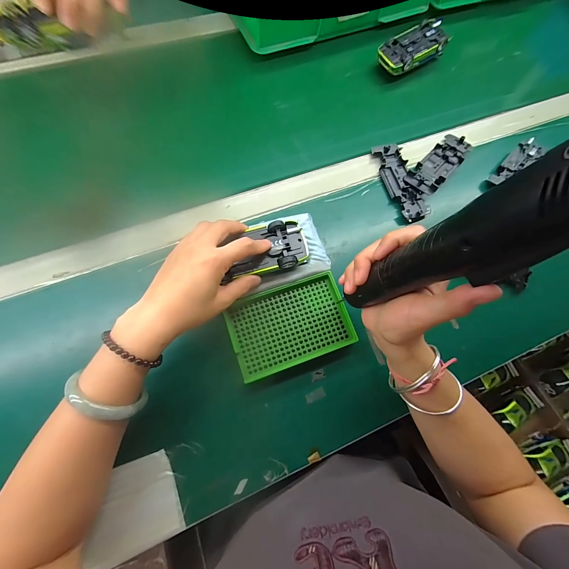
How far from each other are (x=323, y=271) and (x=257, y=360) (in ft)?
0.431

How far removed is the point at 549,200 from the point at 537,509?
282 millimetres

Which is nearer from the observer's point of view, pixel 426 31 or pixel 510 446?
pixel 510 446

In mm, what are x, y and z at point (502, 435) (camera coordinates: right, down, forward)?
(225, 156, 272)

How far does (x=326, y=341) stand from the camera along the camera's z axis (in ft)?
1.030

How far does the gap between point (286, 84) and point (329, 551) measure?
0.572 metres

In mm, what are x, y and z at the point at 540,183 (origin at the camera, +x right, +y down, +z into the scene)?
(108, -42, 111)

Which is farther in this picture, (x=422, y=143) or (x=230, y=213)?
(x=422, y=143)

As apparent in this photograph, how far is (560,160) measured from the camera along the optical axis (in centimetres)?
10.6

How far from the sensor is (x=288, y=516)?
8.03 inches

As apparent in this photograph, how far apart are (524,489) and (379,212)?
0.336 meters

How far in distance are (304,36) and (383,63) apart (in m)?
0.139

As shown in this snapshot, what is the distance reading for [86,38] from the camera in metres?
0.321

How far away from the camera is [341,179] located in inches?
15.21

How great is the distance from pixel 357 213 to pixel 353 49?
321 millimetres

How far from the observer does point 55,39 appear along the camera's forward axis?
309 mm

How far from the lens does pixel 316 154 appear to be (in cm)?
40.4

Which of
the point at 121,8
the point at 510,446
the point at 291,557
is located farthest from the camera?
the point at 121,8

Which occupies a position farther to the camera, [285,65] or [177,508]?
[285,65]

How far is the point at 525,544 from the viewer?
0.214 m

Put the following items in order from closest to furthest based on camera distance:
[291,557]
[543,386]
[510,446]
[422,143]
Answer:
[291,557], [510,446], [422,143], [543,386]

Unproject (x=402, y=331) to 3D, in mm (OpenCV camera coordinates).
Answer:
(94, 38, 211)

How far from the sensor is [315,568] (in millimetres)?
171
